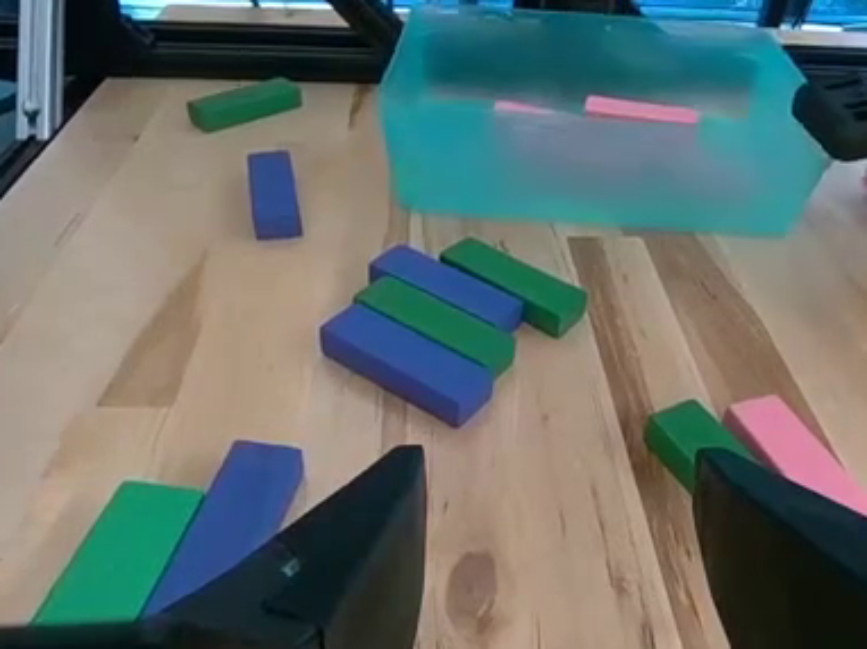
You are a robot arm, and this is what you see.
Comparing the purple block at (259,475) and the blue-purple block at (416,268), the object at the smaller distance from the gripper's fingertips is the purple block.
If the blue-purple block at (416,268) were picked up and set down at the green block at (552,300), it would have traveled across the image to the right.
